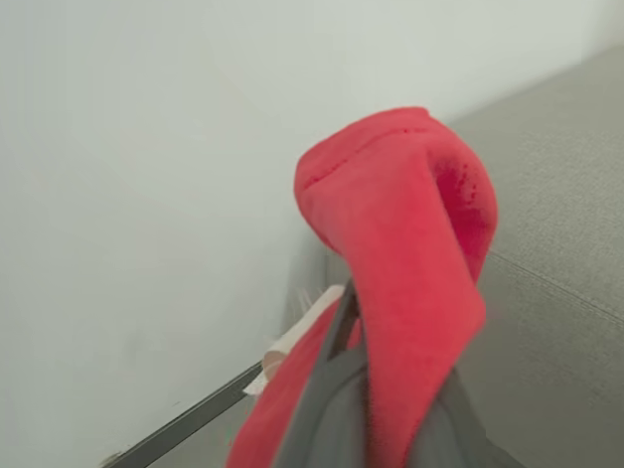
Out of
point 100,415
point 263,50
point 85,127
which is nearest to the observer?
point 85,127

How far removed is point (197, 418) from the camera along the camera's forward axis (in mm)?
667

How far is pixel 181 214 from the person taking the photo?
531mm

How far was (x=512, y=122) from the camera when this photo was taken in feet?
2.141

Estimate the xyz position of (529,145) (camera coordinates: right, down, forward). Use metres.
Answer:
(0.277, -0.115, 0.581)

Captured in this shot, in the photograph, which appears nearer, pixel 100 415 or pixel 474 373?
pixel 474 373

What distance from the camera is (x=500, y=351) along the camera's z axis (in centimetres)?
42.5

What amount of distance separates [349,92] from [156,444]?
1.676ft

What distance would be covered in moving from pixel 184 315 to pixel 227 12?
0.333 meters

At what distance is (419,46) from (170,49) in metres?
0.343

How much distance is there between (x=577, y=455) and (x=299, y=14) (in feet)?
1.688

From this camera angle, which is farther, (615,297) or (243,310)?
(243,310)

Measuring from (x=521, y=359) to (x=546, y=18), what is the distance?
689 millimetres

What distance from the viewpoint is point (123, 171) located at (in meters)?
0.475

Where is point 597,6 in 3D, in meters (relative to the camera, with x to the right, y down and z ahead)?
(0.594, -0.481, 0.925)

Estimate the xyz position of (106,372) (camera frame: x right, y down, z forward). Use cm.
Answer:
(-22.0, 15.1, 55.1)

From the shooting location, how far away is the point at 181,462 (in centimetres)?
64.5

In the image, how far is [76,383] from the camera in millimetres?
532

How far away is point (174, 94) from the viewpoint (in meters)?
0.474

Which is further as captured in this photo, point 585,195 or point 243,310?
point 243,310

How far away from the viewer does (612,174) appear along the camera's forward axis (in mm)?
506

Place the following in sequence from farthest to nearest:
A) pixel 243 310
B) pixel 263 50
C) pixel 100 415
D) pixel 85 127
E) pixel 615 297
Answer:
pixel 243 310 > pixel 100 415 > pixel 263 50 > pixel 85 127 > pixel 615 297

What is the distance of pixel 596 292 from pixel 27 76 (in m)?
0.494
